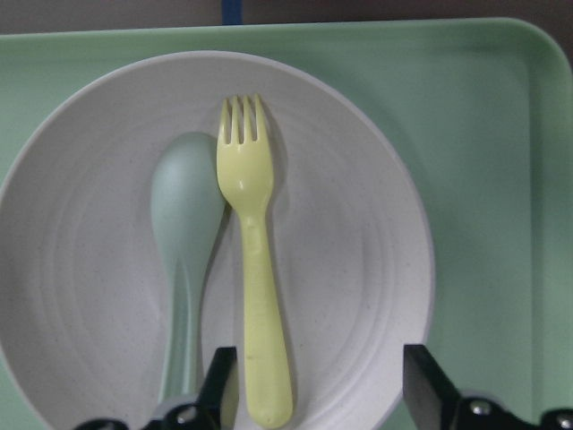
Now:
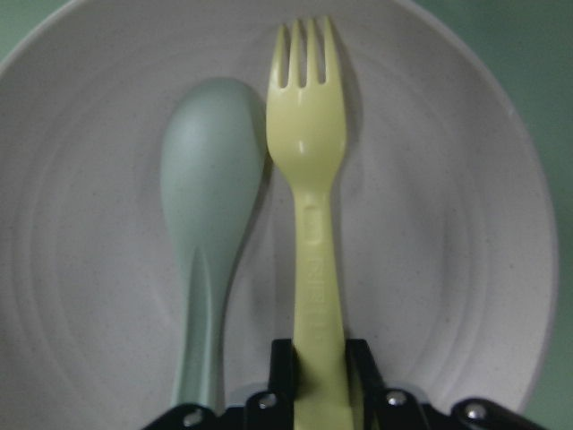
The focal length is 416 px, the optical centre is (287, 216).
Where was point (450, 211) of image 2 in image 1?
[366, 225]
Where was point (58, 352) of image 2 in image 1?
[75, 342]
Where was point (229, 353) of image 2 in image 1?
[206, 338]
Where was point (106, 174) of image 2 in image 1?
[109, 205]
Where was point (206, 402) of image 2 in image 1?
[188, 375]
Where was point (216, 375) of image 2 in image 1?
[196, 355]
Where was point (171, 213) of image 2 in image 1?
[158, 234]
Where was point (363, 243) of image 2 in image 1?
[303, 251]
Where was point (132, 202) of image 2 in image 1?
[130, 226]
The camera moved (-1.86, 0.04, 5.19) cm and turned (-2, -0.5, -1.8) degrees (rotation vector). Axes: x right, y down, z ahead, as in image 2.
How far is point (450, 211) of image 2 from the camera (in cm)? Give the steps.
In image 1: (366, 225)
Lens distortion: small
With the camera's turn undone = (366, 225) rotated by (2, 0.5, 1.8) degrees = (370, 213)
Disparity in x = 370 - 450 = -80 px
Pixels from centre = 370 - 287 = 83 px
Depth = (focal length * move right - pixels from centre * move ahead) / disparity = (416 * (-1.86) - 83 * 5.19) / (-80) = (-773.76 - 430.77) / (-80) = -1204.53 / (-80) = 15.1 cm
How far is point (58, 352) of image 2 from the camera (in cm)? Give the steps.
In image 1: (75, 342)
Lens distortion: small
With the camera's turn undone = (75, 342) rotated by (2, 0.5, 1.8) degrees = (78, 319)
Disparity in y = 319 - 352 = -33 px
Pixels from centre = 319 - 216 = 103 px
Depth = (focal length * move down - pixels from centre * move ahead) / disparity = (416 * 0.04 - 103 * 5.19) / (-33) = (16.64 - 534.57) / (-33) = -517.93 / (-33) = 15.7 cm
